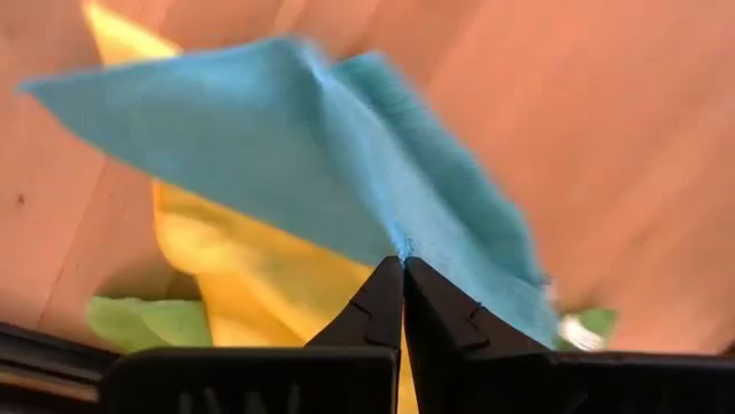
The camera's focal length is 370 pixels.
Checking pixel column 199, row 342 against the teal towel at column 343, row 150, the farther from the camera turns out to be pixel column 199, row 342.
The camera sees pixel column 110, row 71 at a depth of 175 mm.
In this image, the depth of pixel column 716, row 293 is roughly 368 mm.
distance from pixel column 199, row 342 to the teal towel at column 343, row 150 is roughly 161 mm
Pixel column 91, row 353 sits 260 mm from the camera.
